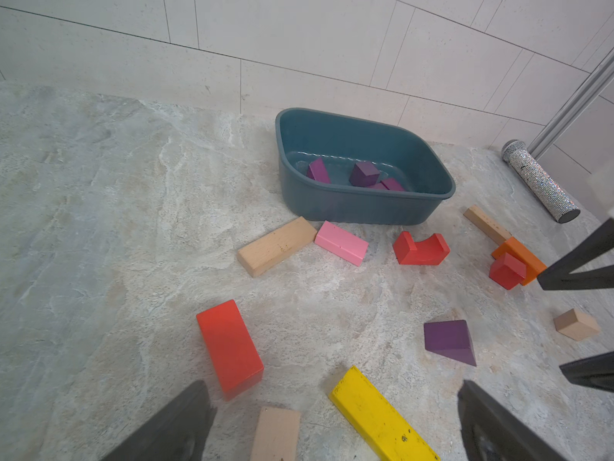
Comparing the purple wedge with the red cube, the object at greater depth is the red cube.
To fit around the purple wedge, the fingers should spread 46 millimeters.
In camera coordinates, the yellow bar at pixel (378, 415) has a depth of 204 millimeters.
Along the camera's viewing axis, the red bar at pixel (229, 346) is 198 millimeters out.
